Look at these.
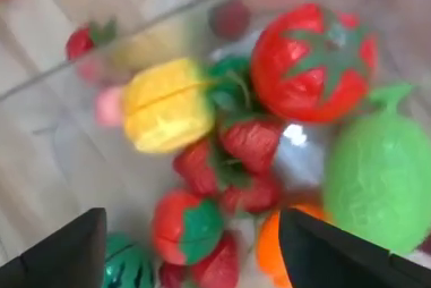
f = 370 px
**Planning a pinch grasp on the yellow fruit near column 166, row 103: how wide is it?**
Around 5.6 centimetres.

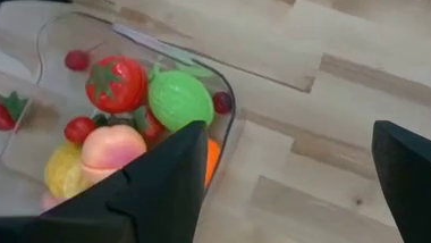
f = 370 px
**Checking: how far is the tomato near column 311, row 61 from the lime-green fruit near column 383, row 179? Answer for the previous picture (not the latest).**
Around 6.1 centimetres.

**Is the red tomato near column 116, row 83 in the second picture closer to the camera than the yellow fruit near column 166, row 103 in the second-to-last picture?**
No.

